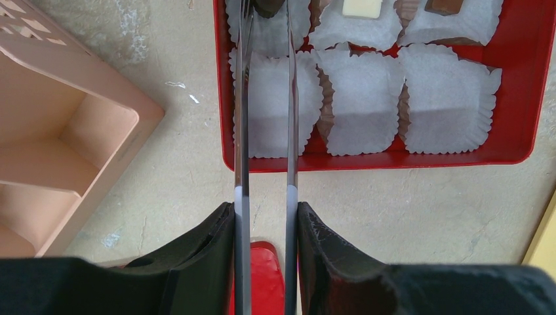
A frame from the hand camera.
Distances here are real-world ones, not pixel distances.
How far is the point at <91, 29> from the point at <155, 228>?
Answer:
About 7.0 in, straight-line.
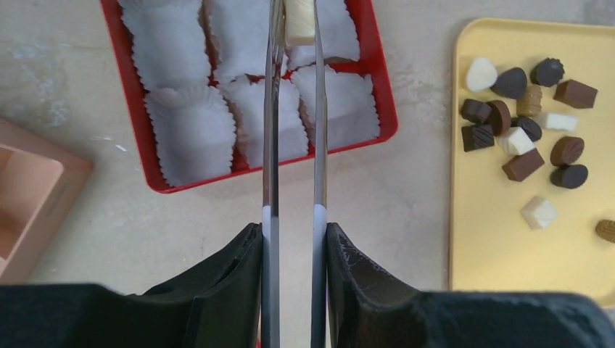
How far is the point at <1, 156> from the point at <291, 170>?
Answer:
About 9.5 in, straight-line.
